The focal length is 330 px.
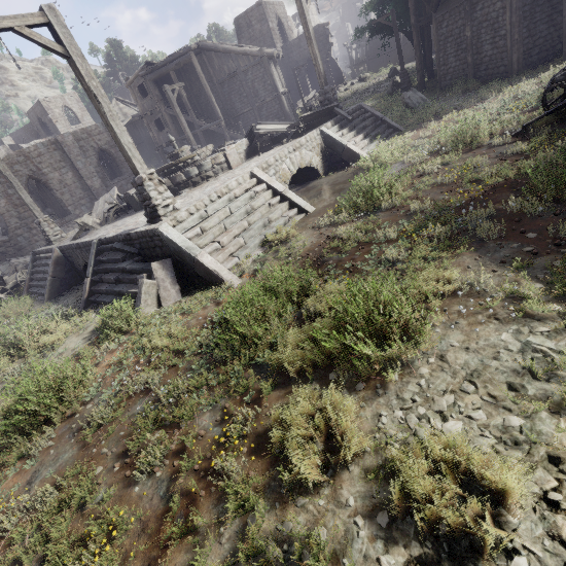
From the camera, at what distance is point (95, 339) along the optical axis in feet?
25.4

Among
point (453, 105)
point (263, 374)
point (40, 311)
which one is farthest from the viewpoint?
point (453, 105)

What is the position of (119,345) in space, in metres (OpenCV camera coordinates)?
(-3.50, 1.34, 7.00)

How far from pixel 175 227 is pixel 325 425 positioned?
6379mm

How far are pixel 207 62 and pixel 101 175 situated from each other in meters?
14.1

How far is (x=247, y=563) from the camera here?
2.58m

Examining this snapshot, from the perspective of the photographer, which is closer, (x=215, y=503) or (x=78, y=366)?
(x=215, y=503)

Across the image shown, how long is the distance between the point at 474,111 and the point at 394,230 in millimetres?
8467

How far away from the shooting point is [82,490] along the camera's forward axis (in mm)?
3790

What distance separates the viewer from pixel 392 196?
304 inches

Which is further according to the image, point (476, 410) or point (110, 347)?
point (110, 347)

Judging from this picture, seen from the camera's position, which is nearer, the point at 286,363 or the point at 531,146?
the point at 286,363

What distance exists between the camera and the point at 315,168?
41.3 ft

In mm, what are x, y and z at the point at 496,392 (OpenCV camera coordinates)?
(1977, 1017, 3030)

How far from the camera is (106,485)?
383 centimetres

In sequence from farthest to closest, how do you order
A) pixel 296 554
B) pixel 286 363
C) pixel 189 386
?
pixel 189 386 > pixel 286 363 > pixel 296 554

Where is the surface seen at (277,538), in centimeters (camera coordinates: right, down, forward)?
(-5, 212, 266)

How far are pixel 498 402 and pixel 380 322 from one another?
1.40 m

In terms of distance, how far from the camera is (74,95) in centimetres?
5151

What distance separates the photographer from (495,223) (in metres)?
5.39

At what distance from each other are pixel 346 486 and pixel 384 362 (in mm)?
1386

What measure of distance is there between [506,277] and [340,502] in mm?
3320

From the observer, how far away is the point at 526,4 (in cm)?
1446
